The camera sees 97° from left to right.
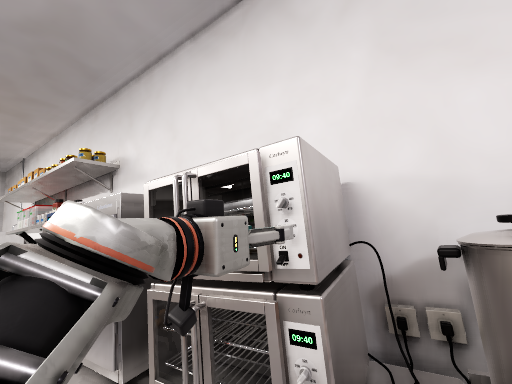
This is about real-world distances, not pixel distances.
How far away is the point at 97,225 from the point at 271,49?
1.20 m

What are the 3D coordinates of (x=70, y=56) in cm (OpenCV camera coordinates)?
(-120.7, -88.2, 146.8)

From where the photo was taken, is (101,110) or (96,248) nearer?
(96,248)

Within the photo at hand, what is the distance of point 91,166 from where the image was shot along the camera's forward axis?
163.5 cm

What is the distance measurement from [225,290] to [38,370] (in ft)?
1.70

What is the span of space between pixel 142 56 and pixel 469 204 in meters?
1.90

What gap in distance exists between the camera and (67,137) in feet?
7.67

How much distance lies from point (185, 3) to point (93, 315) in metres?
1.55

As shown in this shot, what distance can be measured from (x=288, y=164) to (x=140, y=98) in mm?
1625

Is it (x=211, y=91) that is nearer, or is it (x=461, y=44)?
(x=461, y=44)

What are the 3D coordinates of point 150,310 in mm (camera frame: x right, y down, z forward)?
(-314, 353, 672)

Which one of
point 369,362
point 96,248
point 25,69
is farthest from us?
point 25,69

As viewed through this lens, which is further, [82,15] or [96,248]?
[82,15]

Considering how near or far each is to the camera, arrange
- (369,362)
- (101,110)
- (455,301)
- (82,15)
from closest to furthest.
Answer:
(455,301)
(369,362)
(82,15)
(101,110)

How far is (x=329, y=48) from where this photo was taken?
0.94 metres

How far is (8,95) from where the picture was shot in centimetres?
178.1

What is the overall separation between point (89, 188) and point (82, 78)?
89.0 centimetres

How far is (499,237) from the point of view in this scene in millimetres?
455

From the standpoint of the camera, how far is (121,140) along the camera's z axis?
1.77m

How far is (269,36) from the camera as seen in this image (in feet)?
3.62

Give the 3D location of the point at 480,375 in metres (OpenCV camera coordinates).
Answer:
(0.588, 0.481, 0.591)

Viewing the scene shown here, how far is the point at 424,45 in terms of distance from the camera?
0.77 metres

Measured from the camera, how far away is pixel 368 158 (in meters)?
0.83
